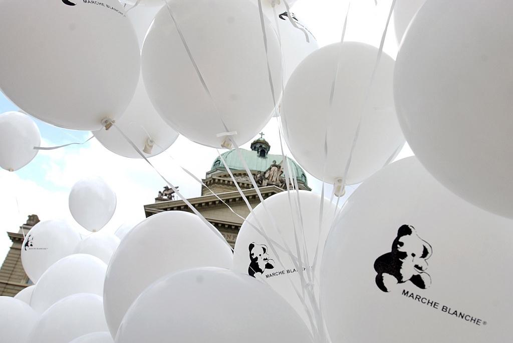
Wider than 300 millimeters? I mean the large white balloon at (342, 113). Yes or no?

no

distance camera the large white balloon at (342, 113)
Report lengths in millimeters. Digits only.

1507

